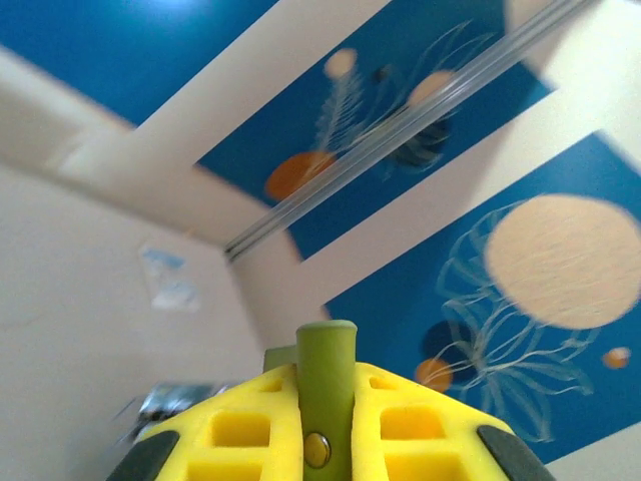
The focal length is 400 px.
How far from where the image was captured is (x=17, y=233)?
471 mm

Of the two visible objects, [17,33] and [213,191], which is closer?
[17,33]

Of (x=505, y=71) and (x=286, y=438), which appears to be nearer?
(x=286, y=438)

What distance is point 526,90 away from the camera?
774 mm

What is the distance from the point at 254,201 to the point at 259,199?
0.012 m

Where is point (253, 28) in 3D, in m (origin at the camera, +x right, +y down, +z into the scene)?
(-0.094, -0.296, 0.549)

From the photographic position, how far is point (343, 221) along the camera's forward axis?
2.868 feet

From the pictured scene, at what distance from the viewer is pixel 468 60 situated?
0.795m

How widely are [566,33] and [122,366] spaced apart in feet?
3.161

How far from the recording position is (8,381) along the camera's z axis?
1.219ft

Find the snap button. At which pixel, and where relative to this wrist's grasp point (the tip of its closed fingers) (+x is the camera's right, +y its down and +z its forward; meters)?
(317, 447), offset (-0.002, 0.002, -0.024)

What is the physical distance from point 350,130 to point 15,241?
0.595m

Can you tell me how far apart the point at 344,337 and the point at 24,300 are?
1.600 ft

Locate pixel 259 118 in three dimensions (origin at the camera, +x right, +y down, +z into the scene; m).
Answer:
(-0.107, -0.211, 0.686)

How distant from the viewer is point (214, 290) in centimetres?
76.6

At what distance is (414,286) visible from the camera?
771 mm

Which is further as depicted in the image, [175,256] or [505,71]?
[505,71]

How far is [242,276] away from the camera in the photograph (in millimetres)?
941
